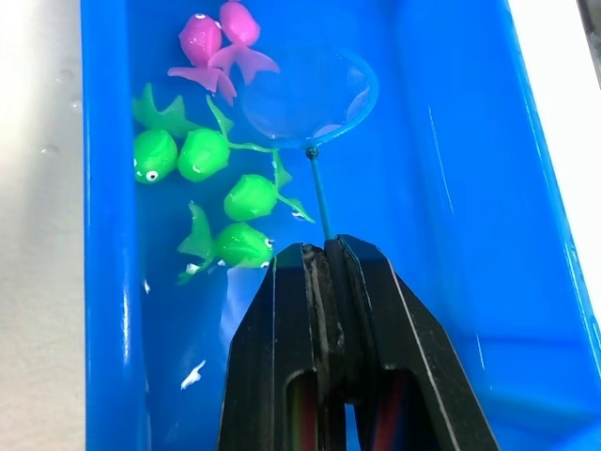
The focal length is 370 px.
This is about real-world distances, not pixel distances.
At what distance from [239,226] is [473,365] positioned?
0.138m

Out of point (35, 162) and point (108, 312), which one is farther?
point (35, 162)

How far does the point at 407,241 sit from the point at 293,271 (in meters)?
0.146

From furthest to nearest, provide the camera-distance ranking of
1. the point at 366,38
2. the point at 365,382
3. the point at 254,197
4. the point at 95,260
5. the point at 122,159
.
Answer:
the point at 366,38
the point at 254,197
the point at 122,159
the point at 95,260
the point at 365,382

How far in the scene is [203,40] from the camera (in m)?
0.166

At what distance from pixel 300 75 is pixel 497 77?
0.320 ft

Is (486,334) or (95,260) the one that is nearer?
(95,260)

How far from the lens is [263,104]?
0.544ft

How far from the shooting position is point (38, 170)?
0.147 meters

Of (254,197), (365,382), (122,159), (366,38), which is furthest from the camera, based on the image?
(366,38)

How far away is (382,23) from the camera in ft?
0.771

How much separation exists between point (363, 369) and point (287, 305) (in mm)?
16

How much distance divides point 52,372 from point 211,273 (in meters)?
0.068

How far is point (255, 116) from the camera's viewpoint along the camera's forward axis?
16.4 cm

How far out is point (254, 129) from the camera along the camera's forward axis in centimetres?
17.1

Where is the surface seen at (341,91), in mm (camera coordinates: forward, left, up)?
(166, -18, 59)

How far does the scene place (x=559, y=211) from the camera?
0.518 feet

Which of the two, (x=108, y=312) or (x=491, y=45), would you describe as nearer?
(x=108, y=312)

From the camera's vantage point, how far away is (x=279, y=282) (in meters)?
0.070

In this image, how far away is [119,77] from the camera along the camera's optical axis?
0.125 meters

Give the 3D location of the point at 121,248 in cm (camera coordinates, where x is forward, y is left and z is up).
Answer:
(10.3, 5.0, -0.7)

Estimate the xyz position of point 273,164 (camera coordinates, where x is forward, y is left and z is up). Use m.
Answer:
(0.178, 0.013, 0.028)

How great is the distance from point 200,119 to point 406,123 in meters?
0.123
